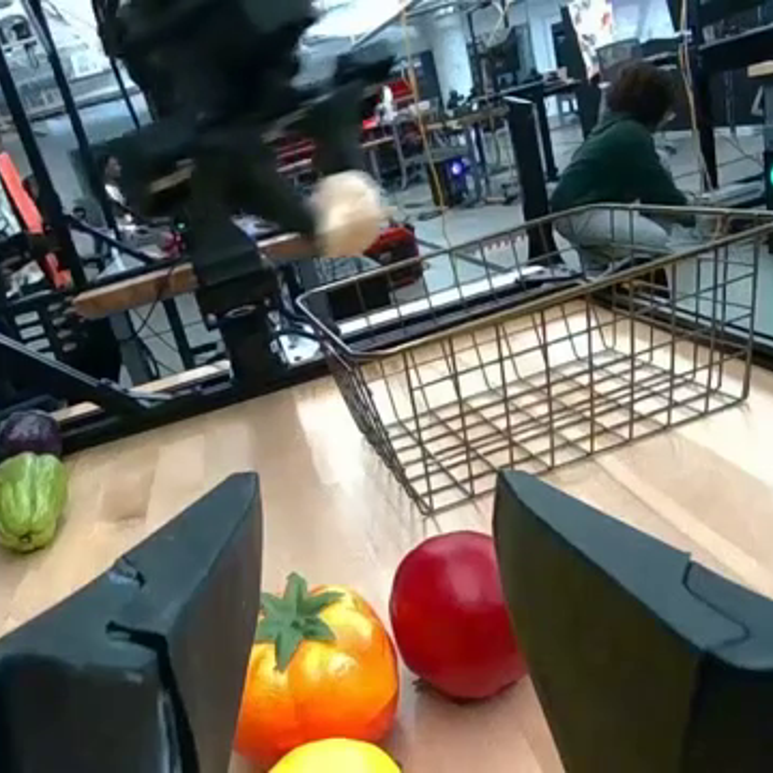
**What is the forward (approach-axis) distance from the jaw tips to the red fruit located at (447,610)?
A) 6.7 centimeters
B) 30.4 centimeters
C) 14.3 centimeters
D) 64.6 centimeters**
C)

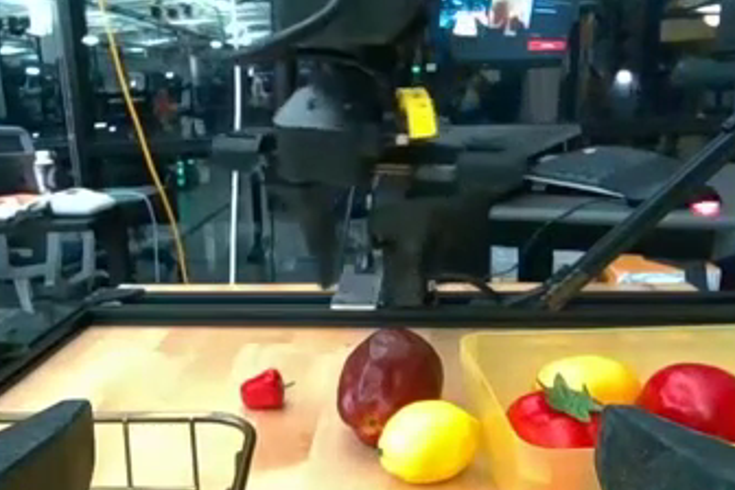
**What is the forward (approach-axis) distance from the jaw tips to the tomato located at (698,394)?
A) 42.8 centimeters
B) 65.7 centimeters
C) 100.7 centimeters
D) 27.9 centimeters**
D)

